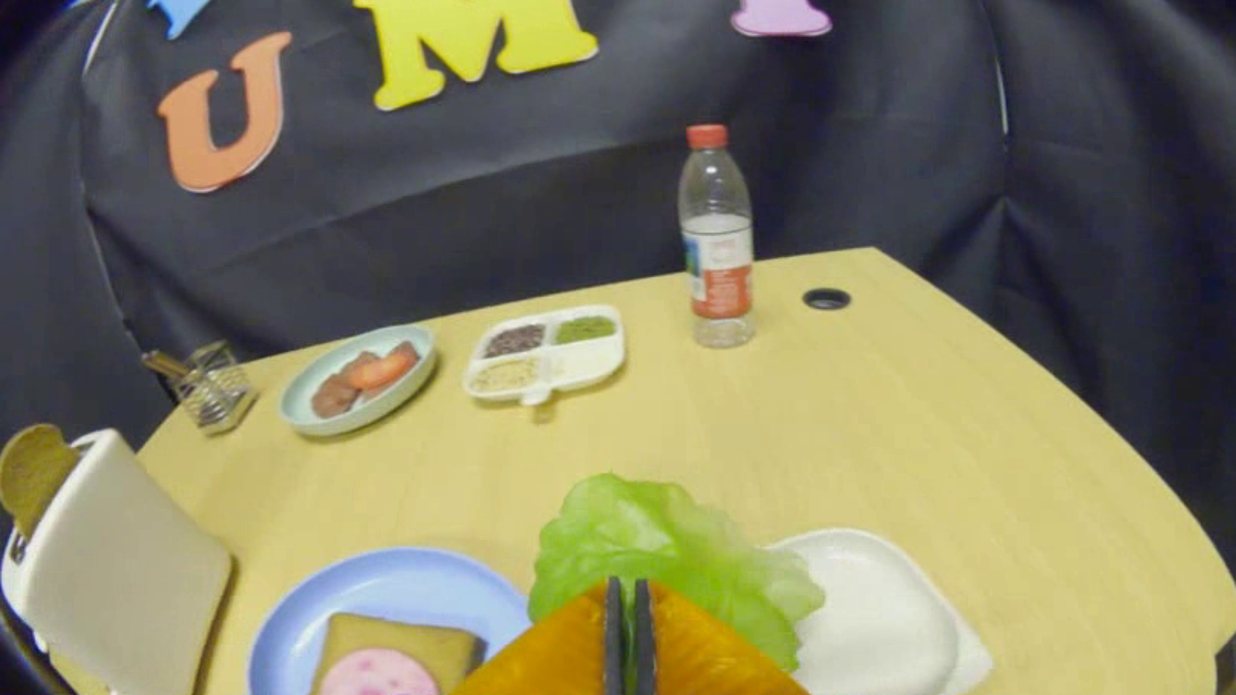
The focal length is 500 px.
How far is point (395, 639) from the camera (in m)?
0.199
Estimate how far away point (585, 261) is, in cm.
76.3
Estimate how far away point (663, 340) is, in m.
0.517
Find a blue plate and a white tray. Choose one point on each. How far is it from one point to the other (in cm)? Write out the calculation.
Blue plate: at (429, 587), depth ≈ 24.8 cm
White tray: at (572, 365), depth ≈ 46.7 cm
Gap across the image ≈ 16.6 cm
Depth gap = 46.7 − 24.8 = 21.9 cm
Straight-line distance = √(gap across the image² + depth gap²) = √(16.6² + 21.9²) = 27.5 cm
